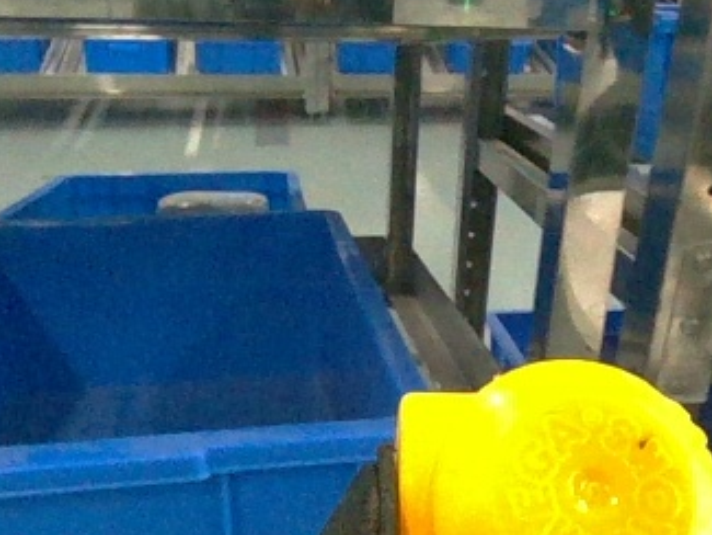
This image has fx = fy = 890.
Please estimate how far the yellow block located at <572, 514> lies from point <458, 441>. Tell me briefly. I'd say 1.3 centimetres.
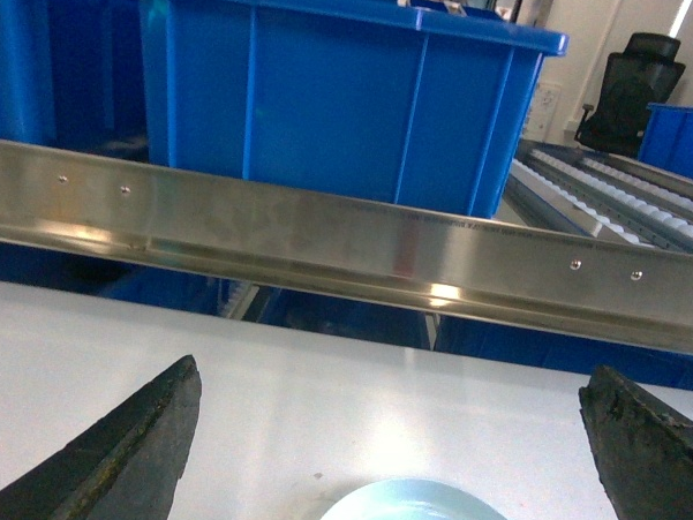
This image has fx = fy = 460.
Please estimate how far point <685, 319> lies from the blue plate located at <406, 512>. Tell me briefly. I'd say 32.1 centimetres.
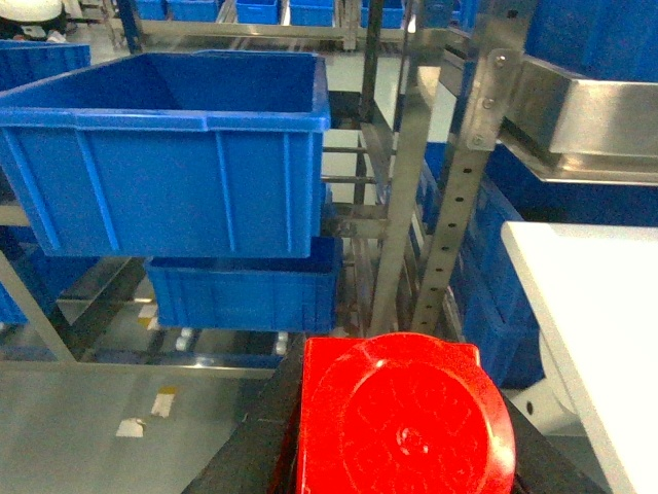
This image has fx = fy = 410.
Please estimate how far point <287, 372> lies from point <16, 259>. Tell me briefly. I'd say 86.2 centimetres.
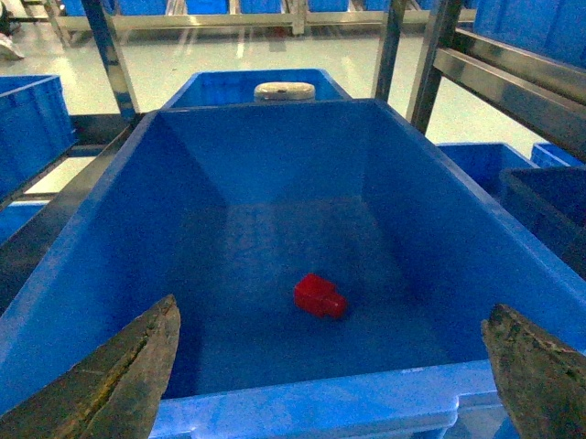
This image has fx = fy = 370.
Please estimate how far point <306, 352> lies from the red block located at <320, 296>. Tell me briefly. I'd say 6.2 centimetres.
